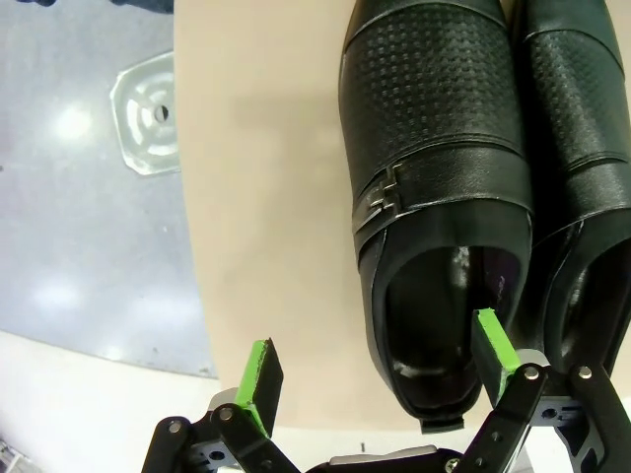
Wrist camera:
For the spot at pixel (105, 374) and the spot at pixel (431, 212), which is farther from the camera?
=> spot at pixel (105, 374)
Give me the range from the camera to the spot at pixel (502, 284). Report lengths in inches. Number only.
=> 5.9
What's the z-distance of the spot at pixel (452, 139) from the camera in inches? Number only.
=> 5.1
